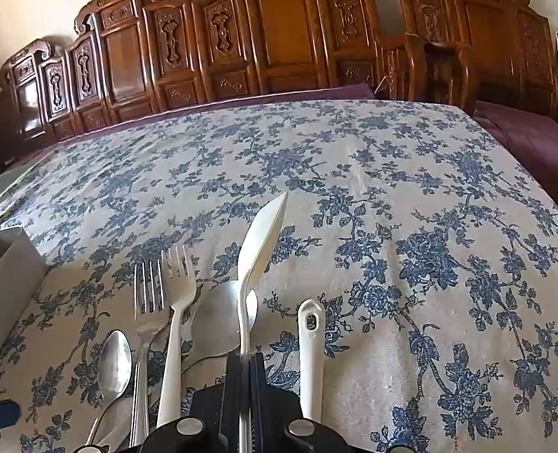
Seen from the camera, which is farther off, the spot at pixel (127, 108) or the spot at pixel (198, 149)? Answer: the spot at pixel (127, 108)
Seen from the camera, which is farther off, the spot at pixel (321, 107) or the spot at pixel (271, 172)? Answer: the spot at pixel (321, 107)
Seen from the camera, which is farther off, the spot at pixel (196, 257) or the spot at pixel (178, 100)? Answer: the spot at pixel (178, 100)
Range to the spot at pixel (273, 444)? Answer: around 6.6 cm
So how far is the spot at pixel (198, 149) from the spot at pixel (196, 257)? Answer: around 25.0 cm
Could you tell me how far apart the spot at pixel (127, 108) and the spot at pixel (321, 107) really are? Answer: around 109.9 cm
